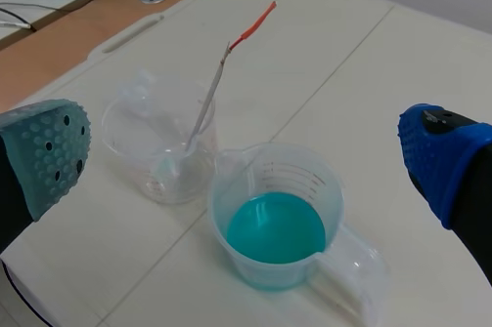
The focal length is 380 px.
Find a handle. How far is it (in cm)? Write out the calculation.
Pixel: (140, 26)
Edges: (88, 59), (160, 13)
Span in pixels = √((160 - 88)² + (59 - 13)²) = 85 px
Physical span ≈ 12.4 cm
Distance from the camera = focal length · physical span / span in pixels = 380 · 12.4 / 85 = 55.4 cm
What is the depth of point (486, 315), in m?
0.29
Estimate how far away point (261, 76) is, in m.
0.47
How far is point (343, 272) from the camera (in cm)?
24.3
